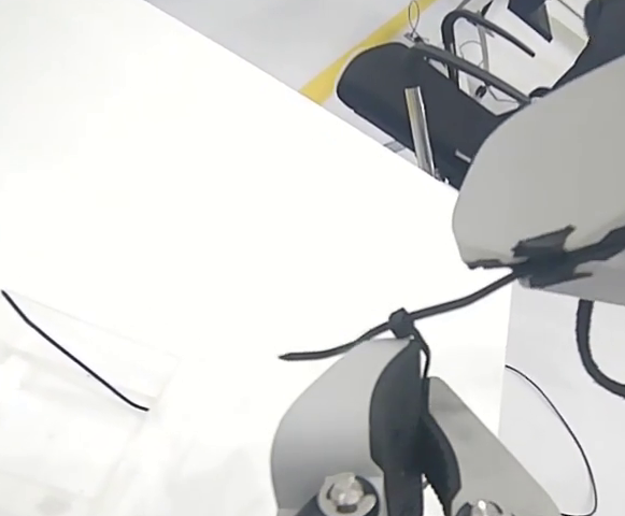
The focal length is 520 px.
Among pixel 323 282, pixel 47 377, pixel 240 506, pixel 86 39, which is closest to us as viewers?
pixel 240 506

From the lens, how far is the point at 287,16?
2.944 metres

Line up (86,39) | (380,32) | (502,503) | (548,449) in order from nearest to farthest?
(502,503)
(86,39)
(548,449)
(380,32)

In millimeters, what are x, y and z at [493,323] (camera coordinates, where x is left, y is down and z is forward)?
(-180, 61, 499)

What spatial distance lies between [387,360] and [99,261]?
0.319 m

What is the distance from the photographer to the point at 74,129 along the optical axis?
0.483 metres

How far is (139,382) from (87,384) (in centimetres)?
2.7

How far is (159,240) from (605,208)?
1.245 ft

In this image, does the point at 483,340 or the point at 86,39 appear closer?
the point at 483,340

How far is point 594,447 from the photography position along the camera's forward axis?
1429 mm

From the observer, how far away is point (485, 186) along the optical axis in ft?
0.347

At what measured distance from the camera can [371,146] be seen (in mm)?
675

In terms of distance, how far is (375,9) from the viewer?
11.875 feet

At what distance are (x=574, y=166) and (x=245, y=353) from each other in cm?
30.4

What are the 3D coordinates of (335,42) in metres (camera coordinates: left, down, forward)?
(-0.130, -1.096, 2.963)

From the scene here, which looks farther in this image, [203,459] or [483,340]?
[483,340]

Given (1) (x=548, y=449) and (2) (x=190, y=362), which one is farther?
(1) (x=548, y=449)

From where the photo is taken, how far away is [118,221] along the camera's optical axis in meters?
0.423

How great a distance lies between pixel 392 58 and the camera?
1326mm

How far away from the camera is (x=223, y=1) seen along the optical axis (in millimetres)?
2764

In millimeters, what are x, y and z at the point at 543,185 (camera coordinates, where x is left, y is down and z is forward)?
(-42, -14, 92)

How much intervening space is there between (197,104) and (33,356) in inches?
13.52

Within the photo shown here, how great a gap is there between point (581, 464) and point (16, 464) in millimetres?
1538
